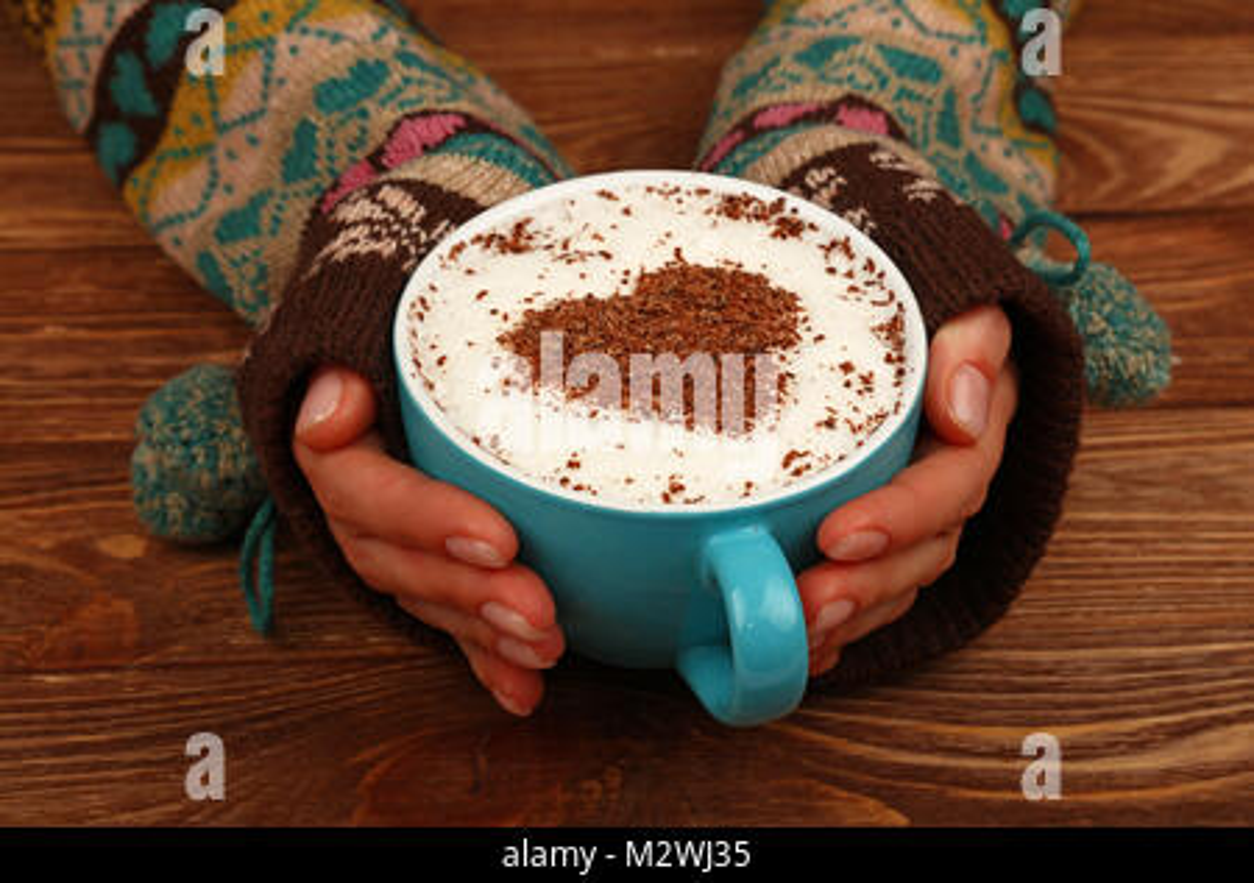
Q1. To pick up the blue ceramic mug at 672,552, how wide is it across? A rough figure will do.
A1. About 115 millimeters.

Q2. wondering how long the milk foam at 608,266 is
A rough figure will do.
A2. About 111 millimeters.

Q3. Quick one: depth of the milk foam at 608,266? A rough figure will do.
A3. About 464 millimeters.

